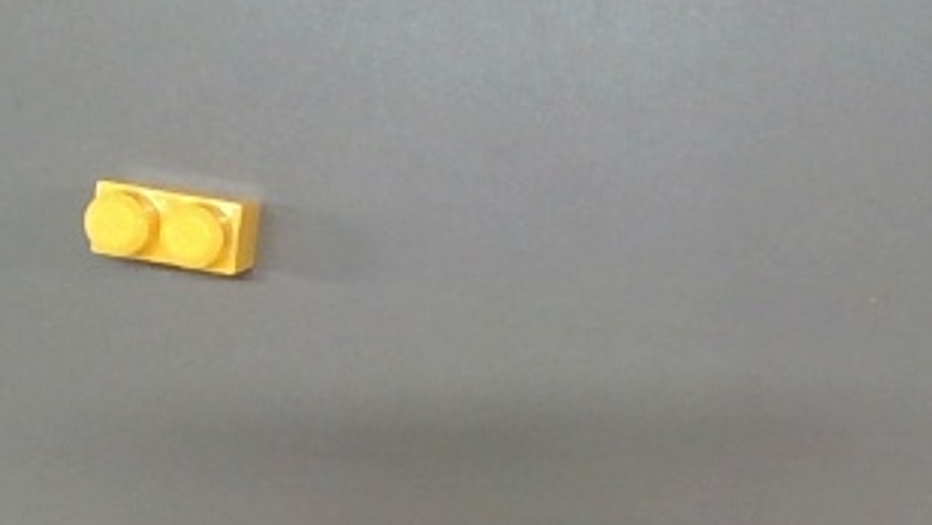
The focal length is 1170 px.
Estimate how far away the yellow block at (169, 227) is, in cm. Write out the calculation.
Real size ≈ 7.1 cm
Edges: (85, 215), (255, 241)
Size in the image = sqrt((255 - 85)^2 + (241 - 215)^2) = 172 px
Depth = focal length * real size / size in the image = 1170 * 7.1 / 172 = 48.3 cm
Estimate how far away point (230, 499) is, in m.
0.567
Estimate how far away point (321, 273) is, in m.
0.542
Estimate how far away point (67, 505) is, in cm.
56.7
